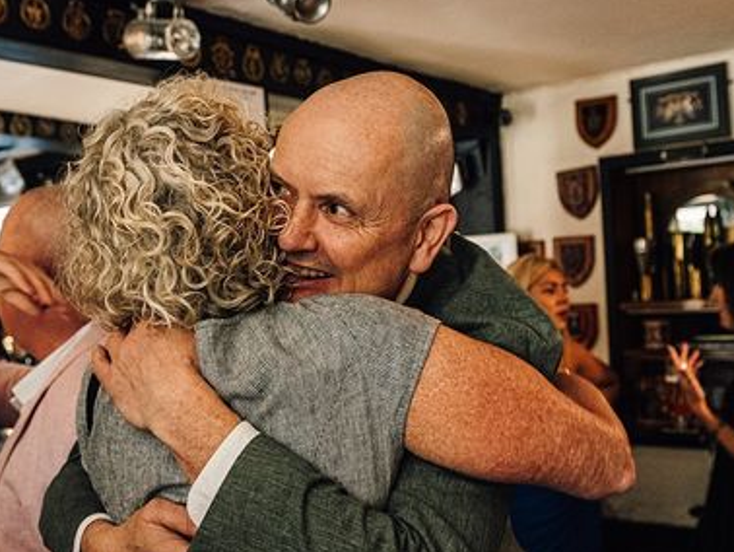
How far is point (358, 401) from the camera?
0.93m

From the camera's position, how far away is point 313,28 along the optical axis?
179 inches

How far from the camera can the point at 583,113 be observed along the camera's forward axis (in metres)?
5.69

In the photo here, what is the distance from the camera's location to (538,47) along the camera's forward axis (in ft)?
16.2

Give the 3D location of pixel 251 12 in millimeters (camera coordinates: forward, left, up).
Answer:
(4210, 512, 1164)

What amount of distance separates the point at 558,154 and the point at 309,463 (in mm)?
5125

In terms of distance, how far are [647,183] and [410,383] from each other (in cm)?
505

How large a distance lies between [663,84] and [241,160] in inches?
187

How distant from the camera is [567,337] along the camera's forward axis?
4038mm

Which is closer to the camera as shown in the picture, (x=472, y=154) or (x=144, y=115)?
(x=144, y=115)

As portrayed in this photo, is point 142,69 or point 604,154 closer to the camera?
point 142,69

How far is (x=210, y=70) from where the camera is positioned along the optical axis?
4.26 meters

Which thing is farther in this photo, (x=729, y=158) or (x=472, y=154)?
(x=472, y=154)

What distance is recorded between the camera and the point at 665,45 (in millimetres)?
5005

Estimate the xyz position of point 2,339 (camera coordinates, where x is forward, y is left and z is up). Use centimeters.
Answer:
(638, 246, -43)

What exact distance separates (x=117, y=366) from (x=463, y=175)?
5.28 meters

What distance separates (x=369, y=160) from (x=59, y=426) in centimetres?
73

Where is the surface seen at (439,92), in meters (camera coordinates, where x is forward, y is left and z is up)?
(5.59, -0.42, 1.07)

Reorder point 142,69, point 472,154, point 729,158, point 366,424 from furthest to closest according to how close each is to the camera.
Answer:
point 472,154 → point 729,158 → point 142,69 → point 366,424

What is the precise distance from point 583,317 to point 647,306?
1.34 ft

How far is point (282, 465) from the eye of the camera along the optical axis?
3.02ft

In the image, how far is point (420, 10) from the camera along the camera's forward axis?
14.0 feet

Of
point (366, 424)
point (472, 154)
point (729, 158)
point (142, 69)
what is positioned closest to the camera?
point (366, 424)
